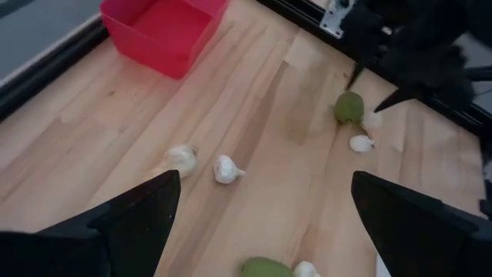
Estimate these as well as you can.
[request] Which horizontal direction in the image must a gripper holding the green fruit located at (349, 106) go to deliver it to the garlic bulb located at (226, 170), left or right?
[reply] left
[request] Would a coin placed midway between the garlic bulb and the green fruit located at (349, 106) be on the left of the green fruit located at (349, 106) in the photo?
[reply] yes
